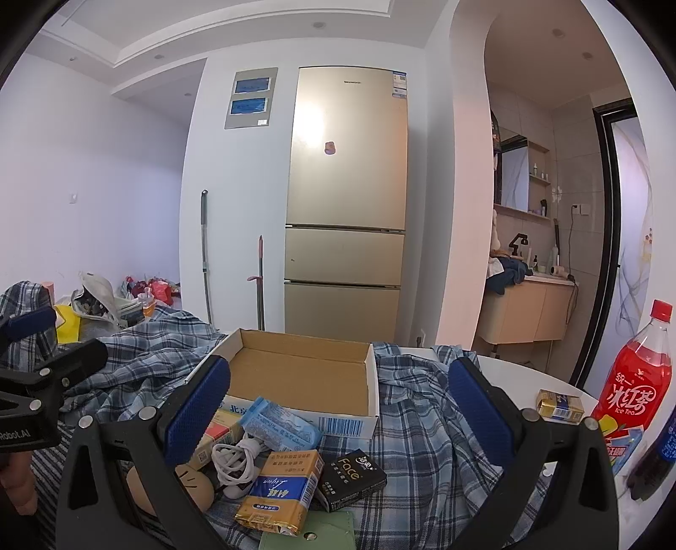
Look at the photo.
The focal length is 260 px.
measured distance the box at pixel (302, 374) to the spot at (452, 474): 10.5 inches
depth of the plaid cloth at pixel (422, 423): 11.3 inches
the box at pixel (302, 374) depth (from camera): 15.3 inches
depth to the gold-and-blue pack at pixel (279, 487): 6.2 inches
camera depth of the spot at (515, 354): 67.9 inches
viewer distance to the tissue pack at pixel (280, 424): 9.1 inches
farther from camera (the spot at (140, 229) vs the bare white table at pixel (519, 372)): the spot at (140, 229)
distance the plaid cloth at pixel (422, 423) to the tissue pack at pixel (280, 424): 7.1 inches
